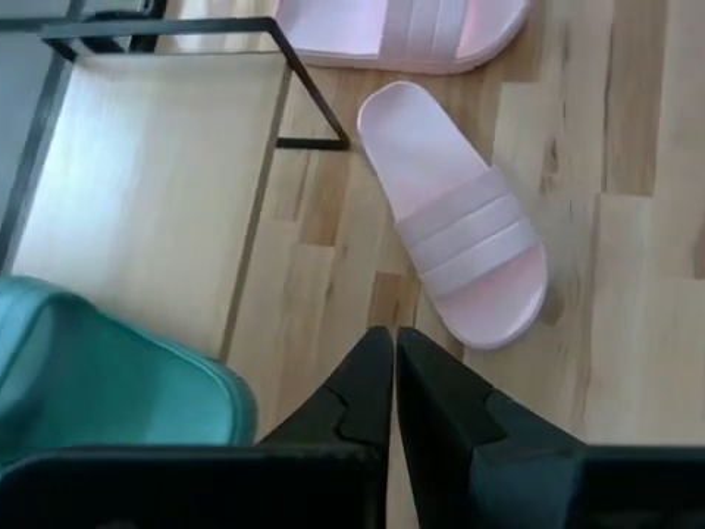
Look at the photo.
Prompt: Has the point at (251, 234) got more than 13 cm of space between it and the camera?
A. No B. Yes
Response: B.

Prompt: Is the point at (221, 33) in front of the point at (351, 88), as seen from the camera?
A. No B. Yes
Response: B.

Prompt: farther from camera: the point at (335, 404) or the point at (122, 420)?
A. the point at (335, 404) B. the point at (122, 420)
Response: B.

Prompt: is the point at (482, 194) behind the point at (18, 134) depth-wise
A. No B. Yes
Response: A.

